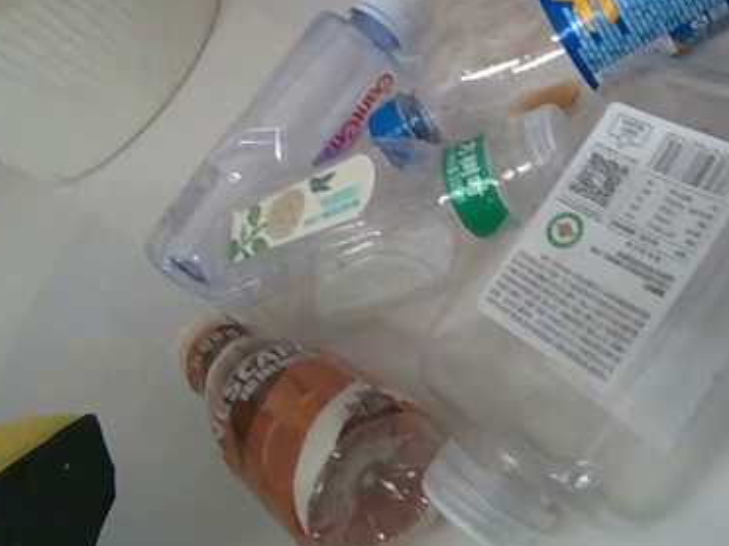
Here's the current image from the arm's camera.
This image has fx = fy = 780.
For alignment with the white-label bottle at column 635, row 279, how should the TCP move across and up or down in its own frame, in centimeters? 4.5 cm right; 5.6 cm down
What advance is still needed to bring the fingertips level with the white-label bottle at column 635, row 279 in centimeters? 12.1 cm
